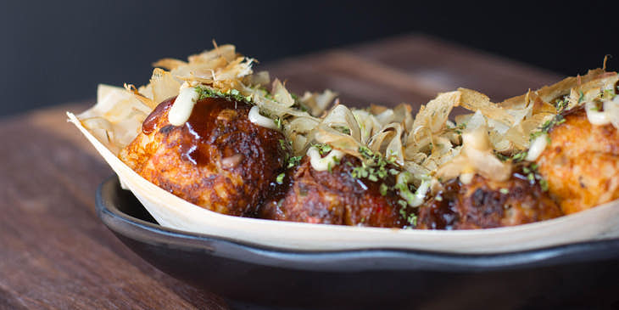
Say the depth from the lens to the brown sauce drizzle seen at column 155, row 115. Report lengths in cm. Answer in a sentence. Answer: The camera's distance to the brown sauce drizzle seen at column 155, row 115 comes out to 25.0 cm.
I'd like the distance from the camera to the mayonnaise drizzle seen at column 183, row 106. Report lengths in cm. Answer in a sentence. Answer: From the lens, the mayonnaise drizzle seen at column 183, row 106 is about 24.2 cm away.
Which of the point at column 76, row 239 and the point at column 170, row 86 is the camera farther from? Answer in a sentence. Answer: Out of the point at column 76, row 239 and the point at column 170, row 86, the one further from the camera is the point at column 76, row 239.
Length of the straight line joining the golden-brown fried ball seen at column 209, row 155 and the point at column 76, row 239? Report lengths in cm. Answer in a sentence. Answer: The golden-brown fried ball seen at column 209, row 155 and the point at column 76, row 239 sit about 9.8 cm from each other.
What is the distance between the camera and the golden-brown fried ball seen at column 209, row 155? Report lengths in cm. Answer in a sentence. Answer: Measured from the camera, the golden-brown fried ball seen at column 209, row 155 is 23.7 cm away.
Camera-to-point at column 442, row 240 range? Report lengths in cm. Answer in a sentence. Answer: The photo places the point at column 442, row 240 at a depth of 21.8 cm.
